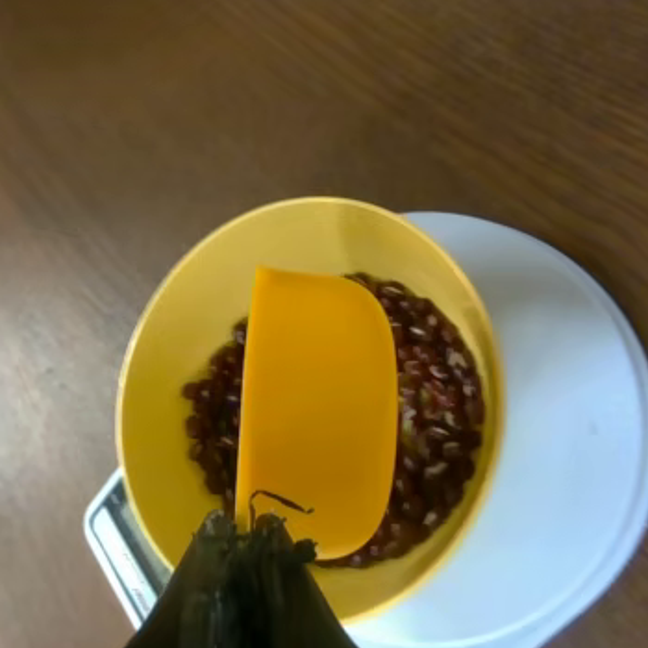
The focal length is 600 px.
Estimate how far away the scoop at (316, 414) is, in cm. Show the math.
Physical size ≈ 2.9 cm
Edges: (242, 410), (394, 420)
Size in the image = √((394 − 242)² + (420 − 410)²) = 152 px
Distance = focal length × physical size / size in the image = 600 × 2.9 / 152 = 11.4 cm
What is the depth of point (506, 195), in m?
0.234
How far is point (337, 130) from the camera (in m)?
0.280
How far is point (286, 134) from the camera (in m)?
0.294
